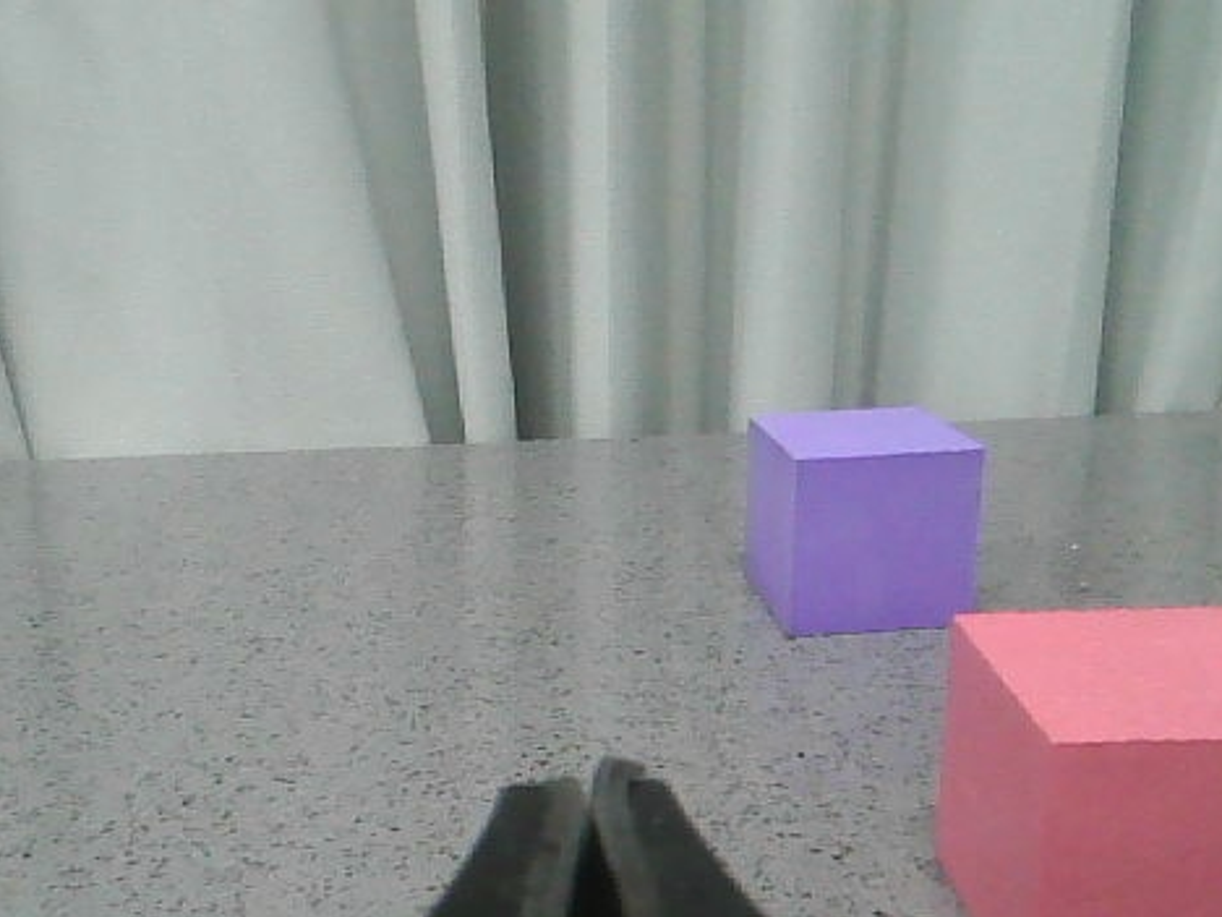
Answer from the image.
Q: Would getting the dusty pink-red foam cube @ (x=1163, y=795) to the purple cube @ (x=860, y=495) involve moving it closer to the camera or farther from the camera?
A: farther
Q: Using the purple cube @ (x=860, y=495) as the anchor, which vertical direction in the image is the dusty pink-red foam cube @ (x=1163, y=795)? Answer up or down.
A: down
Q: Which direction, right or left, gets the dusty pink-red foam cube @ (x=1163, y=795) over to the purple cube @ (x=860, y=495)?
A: left
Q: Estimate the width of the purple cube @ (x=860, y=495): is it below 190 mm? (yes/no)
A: Yes.
